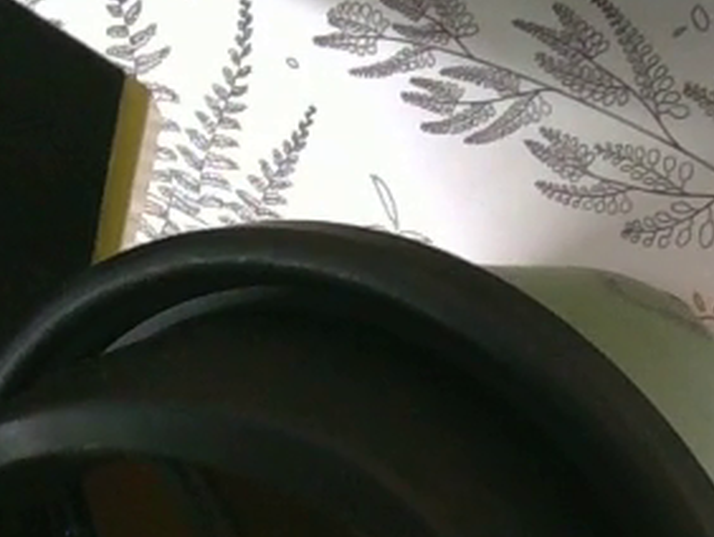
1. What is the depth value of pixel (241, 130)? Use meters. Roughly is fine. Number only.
0.21
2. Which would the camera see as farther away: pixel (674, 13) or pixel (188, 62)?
pixel (188, 62)
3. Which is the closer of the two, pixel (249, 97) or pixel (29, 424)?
pixel (29, 424)
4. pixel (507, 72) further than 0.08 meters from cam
yes
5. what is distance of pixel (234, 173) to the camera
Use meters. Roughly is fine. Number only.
0.21
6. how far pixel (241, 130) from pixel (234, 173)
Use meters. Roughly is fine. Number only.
0.01
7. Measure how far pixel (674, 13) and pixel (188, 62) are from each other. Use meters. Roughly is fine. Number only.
0.10
